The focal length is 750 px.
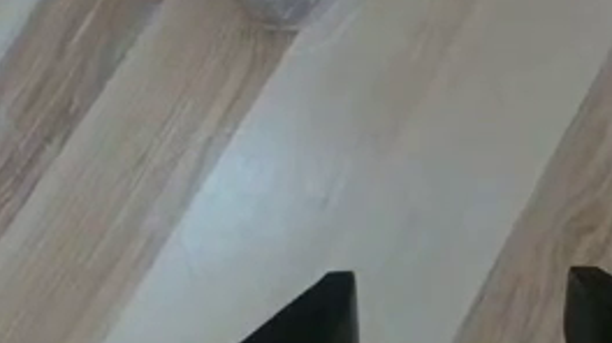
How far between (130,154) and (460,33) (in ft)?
0.357

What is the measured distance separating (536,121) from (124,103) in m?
0.128

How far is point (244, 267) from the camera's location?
227 mm

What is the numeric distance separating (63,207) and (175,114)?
4.4 centimetres

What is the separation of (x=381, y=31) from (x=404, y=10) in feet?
0.033

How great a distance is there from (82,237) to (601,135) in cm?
16.0

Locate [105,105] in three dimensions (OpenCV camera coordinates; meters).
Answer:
(-0.062, -0.021, 0.243)

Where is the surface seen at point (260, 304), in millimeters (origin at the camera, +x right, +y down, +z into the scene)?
(-13, 39, 224)

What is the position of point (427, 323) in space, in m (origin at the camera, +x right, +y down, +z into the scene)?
(0.036, 0.044, 0.216)

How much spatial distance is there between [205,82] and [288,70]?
26 mm

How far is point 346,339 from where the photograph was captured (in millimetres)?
89

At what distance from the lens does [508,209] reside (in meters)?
0.220

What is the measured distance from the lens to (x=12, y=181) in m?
0.241

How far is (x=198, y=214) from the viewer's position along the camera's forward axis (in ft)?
0.761

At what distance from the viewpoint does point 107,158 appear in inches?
9.42

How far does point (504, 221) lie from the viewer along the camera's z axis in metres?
0.219

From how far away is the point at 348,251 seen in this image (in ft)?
0.733

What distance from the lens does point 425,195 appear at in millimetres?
224
